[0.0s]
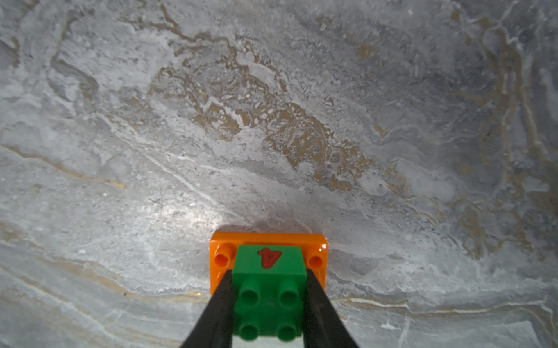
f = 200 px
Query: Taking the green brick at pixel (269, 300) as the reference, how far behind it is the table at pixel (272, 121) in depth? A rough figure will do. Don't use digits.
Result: Two centimetres.
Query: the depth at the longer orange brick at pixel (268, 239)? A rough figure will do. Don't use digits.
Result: Eleven centimetres.
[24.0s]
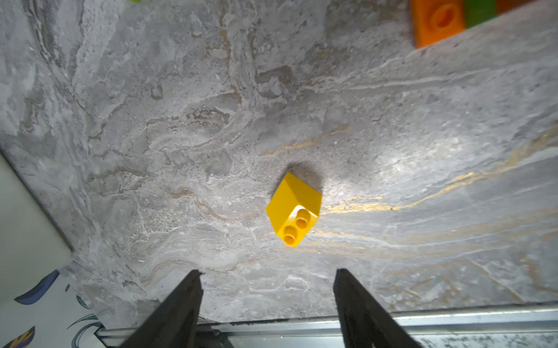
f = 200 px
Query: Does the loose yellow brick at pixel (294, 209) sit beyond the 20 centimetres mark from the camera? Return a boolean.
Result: False
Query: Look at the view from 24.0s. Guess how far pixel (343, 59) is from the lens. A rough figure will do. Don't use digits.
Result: Eleven centimetres.
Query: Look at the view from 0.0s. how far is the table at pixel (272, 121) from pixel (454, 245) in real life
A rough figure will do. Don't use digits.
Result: Thirteen centimetres.
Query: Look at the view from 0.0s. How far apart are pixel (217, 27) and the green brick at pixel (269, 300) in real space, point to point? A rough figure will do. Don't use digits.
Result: Twelve centimetres.
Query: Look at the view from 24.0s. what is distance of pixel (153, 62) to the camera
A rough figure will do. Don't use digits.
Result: Sixteen centimetres.
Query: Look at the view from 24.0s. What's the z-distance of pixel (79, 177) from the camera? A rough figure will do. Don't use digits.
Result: Twenty-five centimetres.
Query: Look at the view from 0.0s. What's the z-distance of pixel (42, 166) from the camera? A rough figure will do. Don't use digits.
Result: Eleven centimetres.
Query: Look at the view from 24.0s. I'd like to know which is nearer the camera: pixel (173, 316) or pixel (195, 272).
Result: Pixel (173, 316).
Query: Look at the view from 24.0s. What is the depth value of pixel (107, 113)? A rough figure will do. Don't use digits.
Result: Nineteen centimetres.
